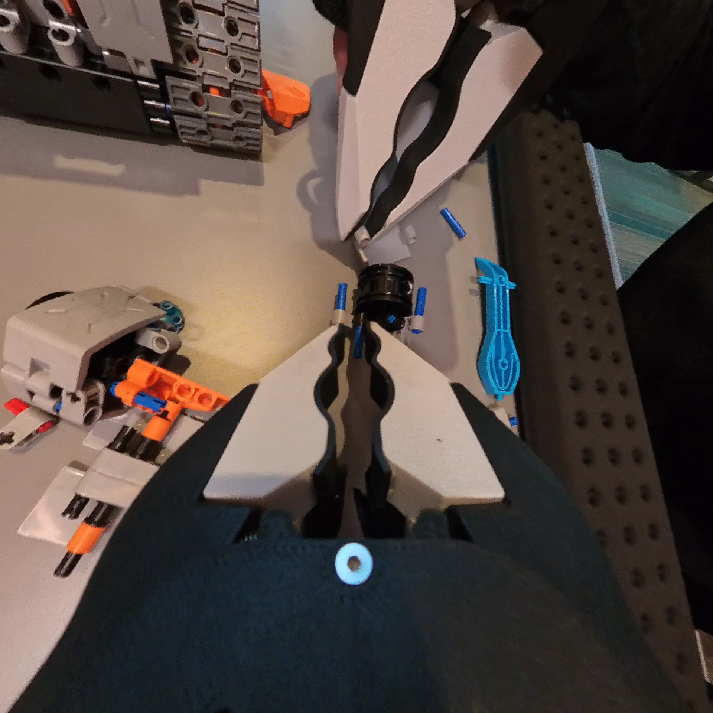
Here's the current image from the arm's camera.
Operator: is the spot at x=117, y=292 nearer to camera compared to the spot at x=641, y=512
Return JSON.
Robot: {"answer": true}
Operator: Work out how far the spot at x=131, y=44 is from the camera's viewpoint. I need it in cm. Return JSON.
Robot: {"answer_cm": 10.7}
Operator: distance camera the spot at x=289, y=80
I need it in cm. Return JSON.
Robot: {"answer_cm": 17.9}
